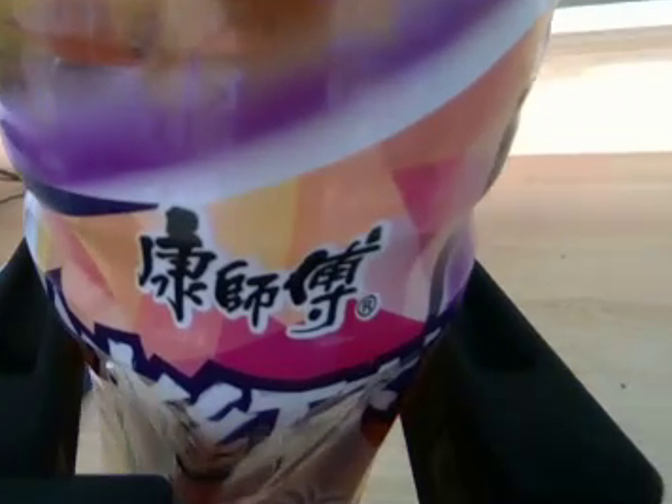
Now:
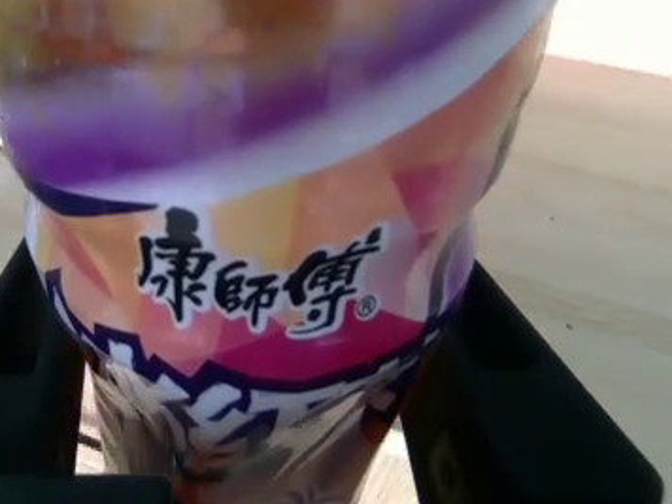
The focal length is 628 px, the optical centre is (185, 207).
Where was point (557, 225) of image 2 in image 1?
[648, 388]
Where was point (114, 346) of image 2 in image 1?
on the gripper
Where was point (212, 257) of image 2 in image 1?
moved
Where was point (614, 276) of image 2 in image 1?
out of view
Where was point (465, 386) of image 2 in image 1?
on the gripper
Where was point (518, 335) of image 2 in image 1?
on the gripper
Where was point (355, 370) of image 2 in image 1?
on the gripper
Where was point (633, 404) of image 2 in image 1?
out of view
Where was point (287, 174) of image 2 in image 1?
moved
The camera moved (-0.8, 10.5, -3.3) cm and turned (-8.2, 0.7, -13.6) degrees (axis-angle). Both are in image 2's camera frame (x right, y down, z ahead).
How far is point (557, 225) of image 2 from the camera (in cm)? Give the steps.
Same point in image 1: (648, 388)
Lens distortion: small
Without the rotation = (648, 388) rotated by (8.2, -0.7, 13.6) degrees = (575, 390)
Shift in y = 390 - 225 = 165 px
Pixels from centre = 390 - 207 = 183 px
Depth = (focal length * move down - pixels from centre * move ahead) / shift = (628 * 10.5 - 183 * (-3.3)) / 165 = (6594 - (-603.9)) / 165 = 7197.9 / 165 = 43.6 cm
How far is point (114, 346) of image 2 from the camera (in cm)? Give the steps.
Same point in image 1: it moves with the camera, so can't triangulate
Depth by eye: about 7.9 cm
